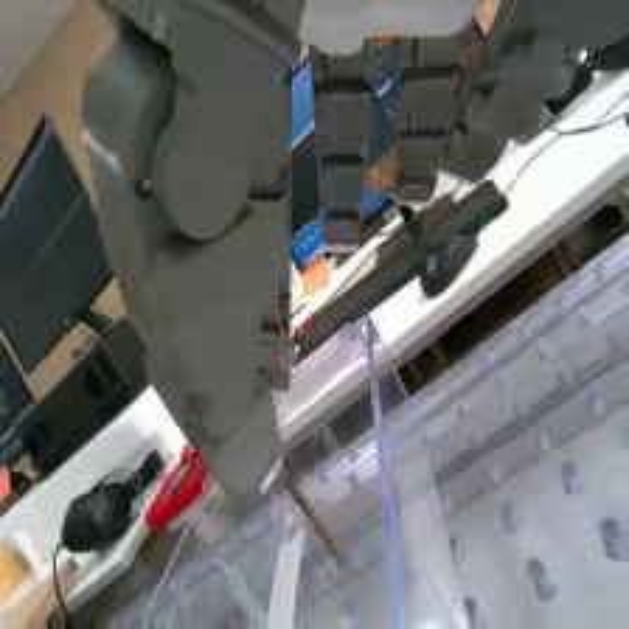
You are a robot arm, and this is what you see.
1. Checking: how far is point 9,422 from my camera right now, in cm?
118.0 cm
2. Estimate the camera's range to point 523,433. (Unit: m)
0.176 m
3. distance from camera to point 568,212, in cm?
48.6 cm
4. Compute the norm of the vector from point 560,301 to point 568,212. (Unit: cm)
32.4 cm
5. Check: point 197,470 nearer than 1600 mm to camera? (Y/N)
Y
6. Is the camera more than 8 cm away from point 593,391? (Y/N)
Y
